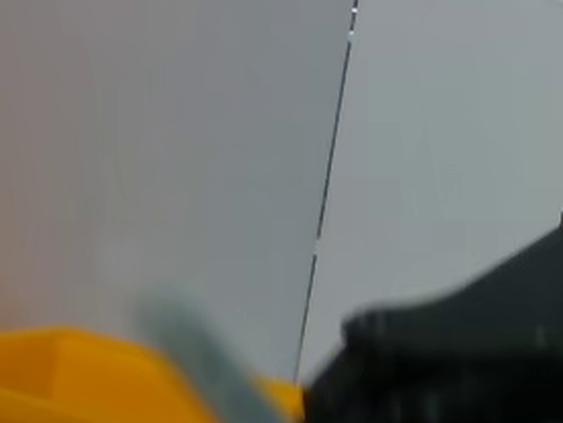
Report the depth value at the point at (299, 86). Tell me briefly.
About 90cm.
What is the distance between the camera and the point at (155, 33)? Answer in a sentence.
I'd estimate 73cm.
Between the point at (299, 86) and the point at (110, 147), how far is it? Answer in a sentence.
My estimate is 23cm.
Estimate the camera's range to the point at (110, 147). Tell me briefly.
Estimated at 70cm.
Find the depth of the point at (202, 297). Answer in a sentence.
That's 83cm.
